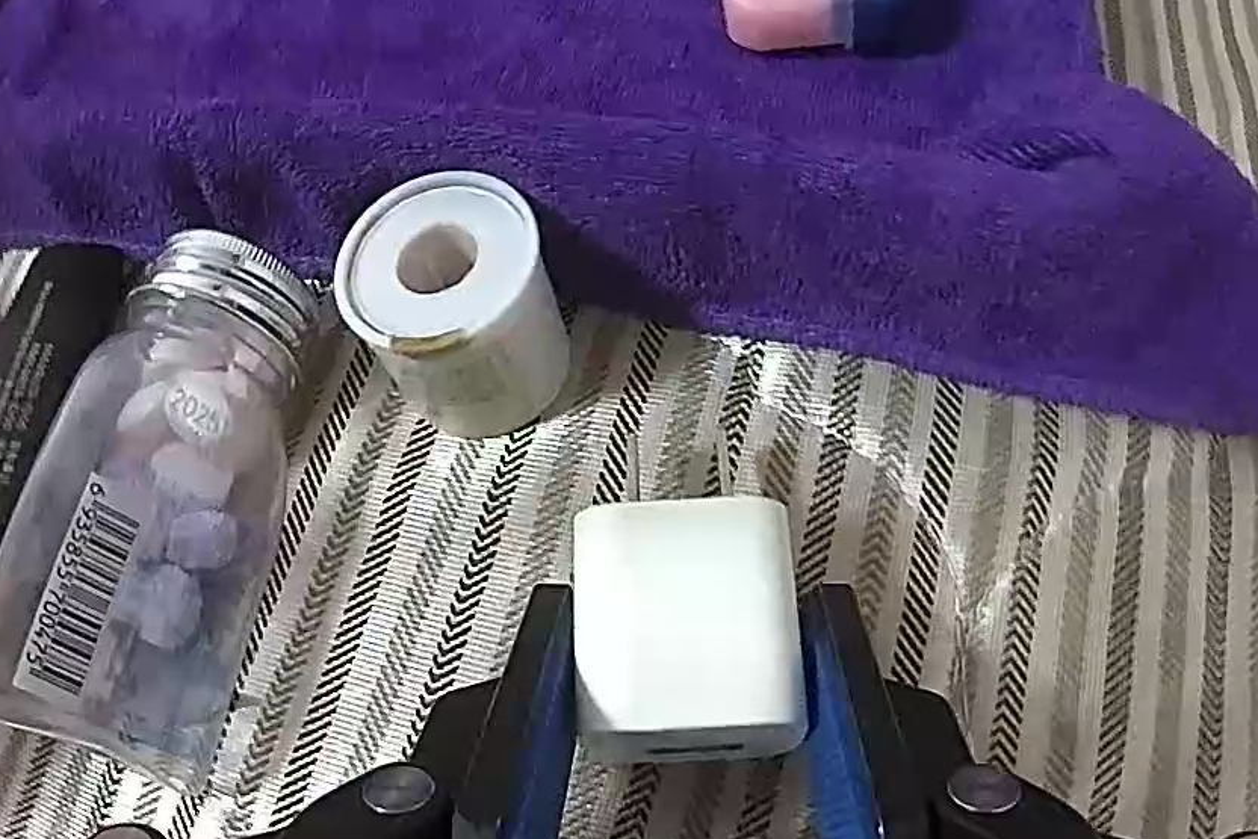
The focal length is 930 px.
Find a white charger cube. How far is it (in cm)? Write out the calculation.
Pixel: (690, 646)
Edges: (680, 500), (694, 757)
Span in pixels = sqrt((694 - 680)^2 + (757 - 500)^2) = 257 px
Actual span: about 3.0 cm
Depth = focal length * actual span / span in pixels = 930 * 3.0 / 257 = 10.9 cm
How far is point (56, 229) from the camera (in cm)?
15.9
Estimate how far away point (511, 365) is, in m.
0.127
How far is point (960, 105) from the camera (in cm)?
16.8
